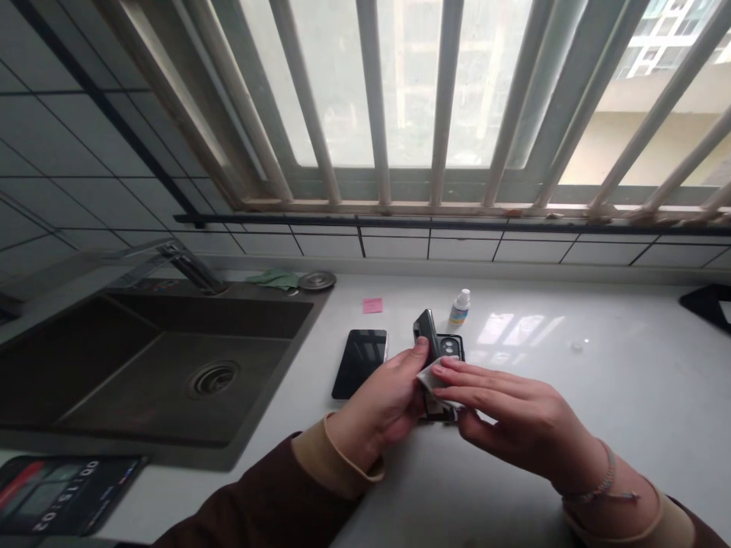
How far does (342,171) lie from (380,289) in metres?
0.324

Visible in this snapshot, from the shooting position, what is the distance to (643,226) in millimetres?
381

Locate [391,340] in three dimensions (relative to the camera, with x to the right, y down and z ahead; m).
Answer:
(0.050, 0.158, 0.431)

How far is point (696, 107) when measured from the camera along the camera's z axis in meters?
0.802

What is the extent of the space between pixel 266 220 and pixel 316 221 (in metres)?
0.109

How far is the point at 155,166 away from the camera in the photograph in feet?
1.693

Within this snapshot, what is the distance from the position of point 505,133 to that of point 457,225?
206 millimetres

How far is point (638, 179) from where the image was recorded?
97.4cm

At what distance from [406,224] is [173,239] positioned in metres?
0.439

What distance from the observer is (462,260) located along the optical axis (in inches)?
21.13

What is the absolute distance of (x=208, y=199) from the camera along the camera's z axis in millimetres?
549

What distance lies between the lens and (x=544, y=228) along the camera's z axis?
43.3 cm

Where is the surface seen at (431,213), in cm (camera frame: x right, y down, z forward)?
(13.4, -16.0, 47.1)

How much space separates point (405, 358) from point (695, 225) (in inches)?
24.33

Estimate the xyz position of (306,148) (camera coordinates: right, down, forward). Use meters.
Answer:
(-1.134, -3.384, 5.263)

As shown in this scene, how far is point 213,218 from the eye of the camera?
587 millimetres

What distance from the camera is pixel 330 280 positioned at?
0.614m
